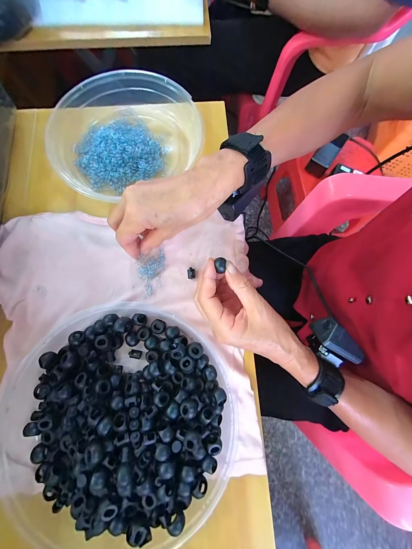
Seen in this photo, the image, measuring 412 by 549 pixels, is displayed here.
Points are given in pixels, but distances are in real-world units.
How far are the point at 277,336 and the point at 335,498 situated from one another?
868mm

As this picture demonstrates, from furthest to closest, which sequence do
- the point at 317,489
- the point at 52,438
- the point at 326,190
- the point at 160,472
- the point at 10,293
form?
the point at 317,489 → the point at 326,190 → the point at 10,293 → the point at 52,438 → the point at 160,472

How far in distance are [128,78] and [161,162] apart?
12.7 centimetres

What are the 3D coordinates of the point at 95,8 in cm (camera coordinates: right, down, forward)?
(-22.3, -53.9, 43.2)

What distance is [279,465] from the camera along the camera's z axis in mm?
700

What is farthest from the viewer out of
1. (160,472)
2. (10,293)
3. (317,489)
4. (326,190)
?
(317,489)

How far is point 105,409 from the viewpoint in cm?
21.7

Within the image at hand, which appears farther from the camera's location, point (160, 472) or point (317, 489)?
point (317, 489)

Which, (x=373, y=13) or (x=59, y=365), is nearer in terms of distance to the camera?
(x=59, y=365)

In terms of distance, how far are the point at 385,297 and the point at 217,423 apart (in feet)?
0.760

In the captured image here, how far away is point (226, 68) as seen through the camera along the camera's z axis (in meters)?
0.512

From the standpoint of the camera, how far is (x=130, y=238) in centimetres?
23.3

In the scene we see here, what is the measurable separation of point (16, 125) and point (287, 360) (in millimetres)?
501

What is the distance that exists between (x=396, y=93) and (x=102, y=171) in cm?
34.3

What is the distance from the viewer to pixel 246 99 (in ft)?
1.959

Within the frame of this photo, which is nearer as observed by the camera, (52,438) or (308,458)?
(52,438)

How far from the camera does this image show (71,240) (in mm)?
287

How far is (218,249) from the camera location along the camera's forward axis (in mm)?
287

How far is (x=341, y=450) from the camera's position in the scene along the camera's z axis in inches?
13.98

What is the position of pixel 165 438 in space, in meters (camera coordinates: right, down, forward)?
(-0.040, 0.161, 0.210)

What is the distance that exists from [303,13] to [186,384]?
0.686 metres

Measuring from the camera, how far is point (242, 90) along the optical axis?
573 mm

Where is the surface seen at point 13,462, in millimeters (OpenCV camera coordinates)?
(-212, 208, 235)
